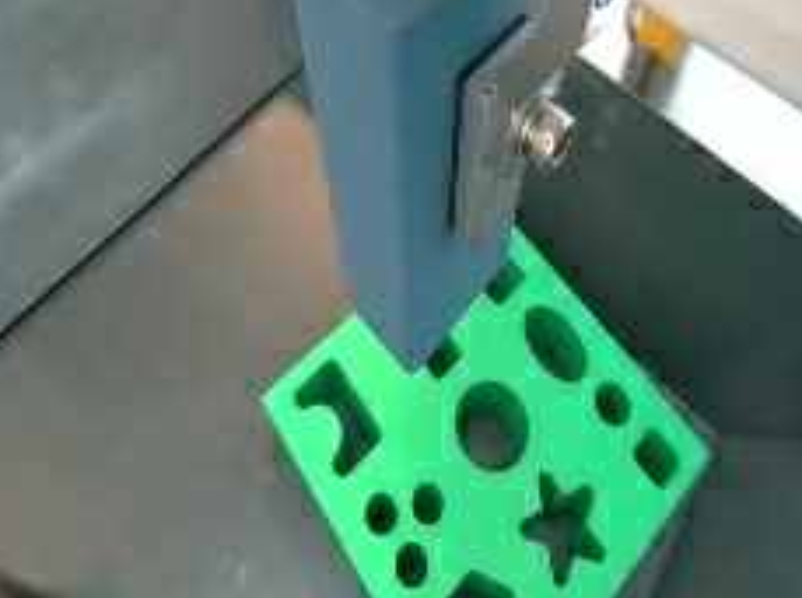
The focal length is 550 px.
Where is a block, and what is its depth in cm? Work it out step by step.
Pixel: (492, 501)
Endpoints: (363, 579), (625, 358)
Size in the image = √((625 − 363)² + (579 − 358)²) = 343 px
Real size ≈ 22.8 cm
Distance from the camera = focal length × real size ÷ size in the image = 550 × 22.8 ÷ 343 = 36.6 cm
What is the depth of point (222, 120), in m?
0.563
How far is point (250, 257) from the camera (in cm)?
50.6
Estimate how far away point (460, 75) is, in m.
0.122
